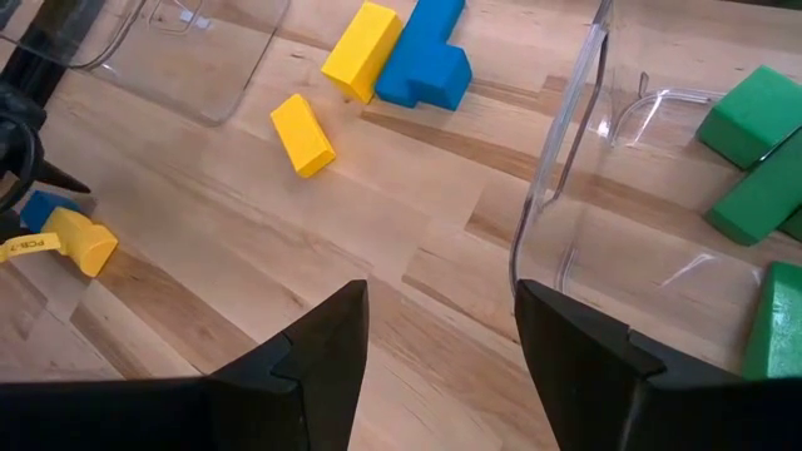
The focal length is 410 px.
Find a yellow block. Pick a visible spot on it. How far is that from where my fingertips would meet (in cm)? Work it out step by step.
Where the fingertips would meet: pixel (449, 296), depth ≈ 10.9 cm
Yellow block: pixel (357, 58), depth ≈ 28.1 cm
Ahead = object depth - fingertip depth = 28.1 - 10.9 = 17.2 cm
Right of the fingertips ≈ -4.6 cm
Down from the fingertips ≈ -13.6 cm
Distance = sqrt(ahead^2 + right^2 + down^2) = sqrt(17.2^2 + (-4.6)^2 + (-13.6)^2) = 22.4 cm
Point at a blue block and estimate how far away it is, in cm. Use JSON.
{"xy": [410, 83], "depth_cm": 26.9}
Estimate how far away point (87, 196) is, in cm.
39.8
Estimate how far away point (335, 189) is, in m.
0.297
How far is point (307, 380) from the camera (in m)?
0.061
